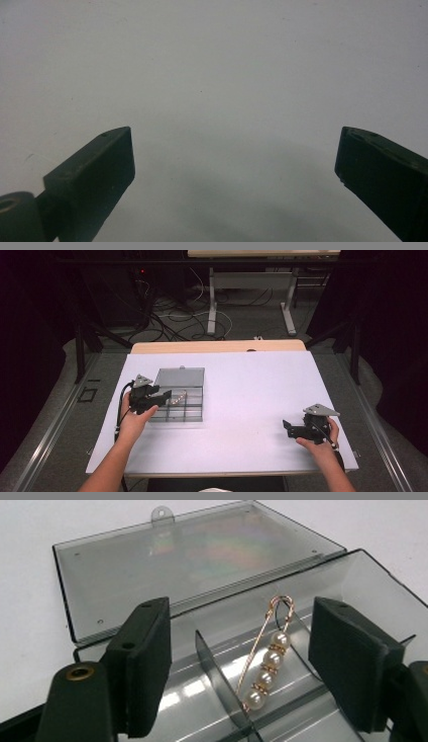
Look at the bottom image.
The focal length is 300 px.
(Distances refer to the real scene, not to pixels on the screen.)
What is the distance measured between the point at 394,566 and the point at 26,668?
0.282 meters

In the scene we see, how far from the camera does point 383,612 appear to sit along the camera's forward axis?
7.56 inches

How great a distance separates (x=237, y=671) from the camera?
183mm

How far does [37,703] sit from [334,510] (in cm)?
29.4

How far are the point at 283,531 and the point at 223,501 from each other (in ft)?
0.233

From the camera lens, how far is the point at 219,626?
191 millimetres

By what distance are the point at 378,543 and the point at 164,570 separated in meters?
0.193

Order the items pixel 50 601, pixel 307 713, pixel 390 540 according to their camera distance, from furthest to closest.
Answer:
pixel 390 540 > pixel 50 601 > pixel 307 713

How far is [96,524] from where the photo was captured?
260 mm

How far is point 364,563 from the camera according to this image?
192mm

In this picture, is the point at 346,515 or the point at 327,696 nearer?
the point at 327,696

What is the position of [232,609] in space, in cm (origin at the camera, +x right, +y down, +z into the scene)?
(1.1, -0.7, 18.4)

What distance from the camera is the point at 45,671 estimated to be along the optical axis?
17.9 centimetres

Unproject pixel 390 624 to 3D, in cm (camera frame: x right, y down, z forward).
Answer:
(11.5, 0.2, 19.0)

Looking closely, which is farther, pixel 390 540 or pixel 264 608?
pixel 390 540

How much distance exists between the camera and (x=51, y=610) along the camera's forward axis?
20.4cm

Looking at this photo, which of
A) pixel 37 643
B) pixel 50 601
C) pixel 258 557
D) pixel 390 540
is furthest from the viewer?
pixel 390 540

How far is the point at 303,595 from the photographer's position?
0.690ft

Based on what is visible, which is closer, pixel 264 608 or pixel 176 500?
pixel 264 608

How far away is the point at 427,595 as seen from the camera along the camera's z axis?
0.230 meters

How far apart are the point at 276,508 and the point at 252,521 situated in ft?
0.119

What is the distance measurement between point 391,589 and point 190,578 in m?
0.135

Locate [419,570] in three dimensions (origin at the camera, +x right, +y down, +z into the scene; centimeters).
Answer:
(17.3, -4.2, 24.6)
